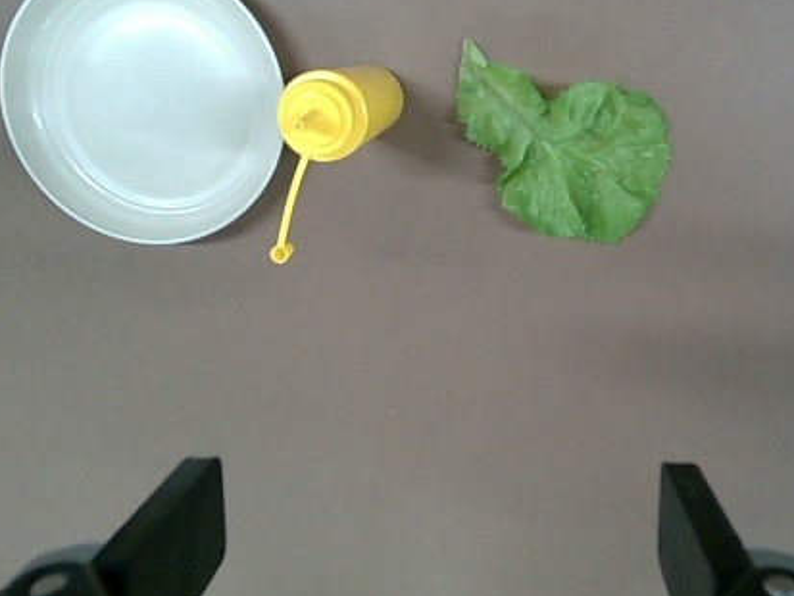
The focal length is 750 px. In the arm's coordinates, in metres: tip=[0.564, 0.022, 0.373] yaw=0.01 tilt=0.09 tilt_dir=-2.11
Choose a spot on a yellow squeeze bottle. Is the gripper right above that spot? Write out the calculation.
Yellow squeeze bottle: pixel (337, 110)
Spot straight below the gripper: (499, 197)
Offset right in the image ≈ -0.076 m
Offset up in the image ≈ 0.069 m
Image right, in the arm's axes = (cos(yaw), sin(yaw)) = (cos(0.01), sin(0.01)) = (1.000, 0.010)
Image up, in the arm's axes = (-sin(yaw), cos(yaw)) = (-0.010, 1.000)
Move = offset right × image right + offset up × image up = -0.076 × (1.000, 0.010) + 0.069 × (-0.010, 1.000) = (-0.077, 0.068) m
Target = tip + move = (0.564, 0.022) + (-0.077, 0.068) = (0.487, 0.090) m
Distance to move = √((-0.077)² + 0.068²) = 0.103 m
Lined up (within 0.02 m)? 0.103 ≥ 0.02, so no
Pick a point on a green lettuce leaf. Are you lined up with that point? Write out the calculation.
Green lettuce leaf: pixel (570, 154)
Spot straight below the gripper: (499, 197)
Offset right in the image ≈ 0.048 m
Offset up in the image ≈ 0.029 m
Image right, in the arm's axes = (cos(yaw), sin(yaw)) = (cos(0.01), sin(0.01)) = (1.000, 0.010)
Image up, in the arm's axes = (-sin(yaw), cos(yaw)) = (-0.010, 1.000)
Move = offset right × image right + offset up × image up = 0.048 × (1.000, 0.010) + 0.029 × (-0.010, 1.000) = (0.048, 0.029) m
Target = tip + move = (0.564, 0.022) + (0.048, 0.029) = (0.612, 0.051) m
Distance to move = √(0.048² + 0.029²) = 0.056 m
Lined up (within 0.02 m)? 0.056 ≥ 0.02, so no
